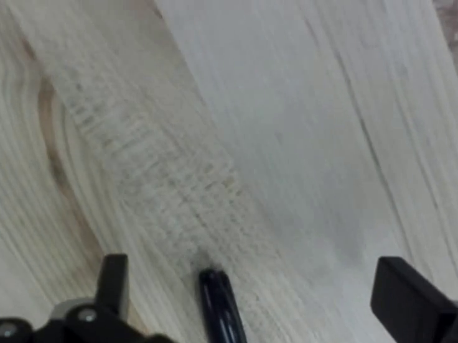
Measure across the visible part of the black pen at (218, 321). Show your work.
Actual span ≈ 1.3 cm
Edges: (205, 325), (239, 316)
Span in pixels = sqrt((239 - 205)^2 + (325 - 316)^2) = 35 px
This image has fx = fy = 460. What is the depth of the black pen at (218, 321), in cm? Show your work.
Depth = focal length * actual span / span in pixels = 460 * 1.3 / 35 = 17.1 cm
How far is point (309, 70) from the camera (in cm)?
15.7
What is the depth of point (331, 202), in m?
0.17
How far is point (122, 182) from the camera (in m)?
0.16
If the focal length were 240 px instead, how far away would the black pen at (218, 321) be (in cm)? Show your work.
Depth = focal length * actual span / span in pixels = 240 * 1.3 / 35 = 8.9 cm
